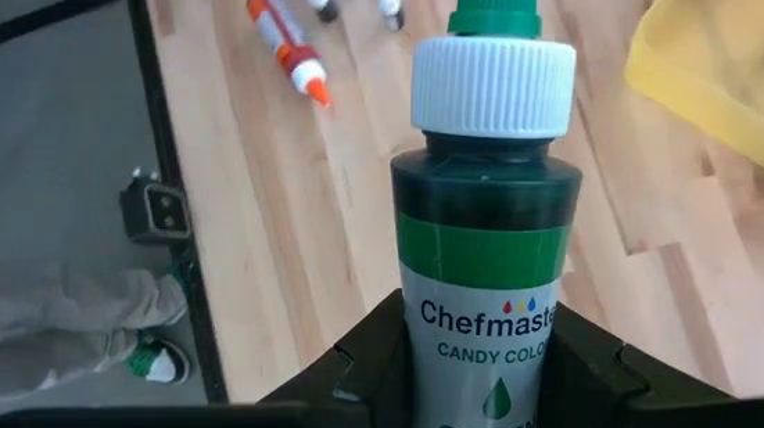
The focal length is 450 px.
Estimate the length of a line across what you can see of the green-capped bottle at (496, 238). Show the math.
True size: about 2.8 cm
Endpoints: (398, 238), (566, 238)
Size in pixels = 566 - 398 = 168 px
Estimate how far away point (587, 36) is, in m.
0.39
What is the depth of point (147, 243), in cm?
37.6
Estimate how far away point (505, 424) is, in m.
0.08
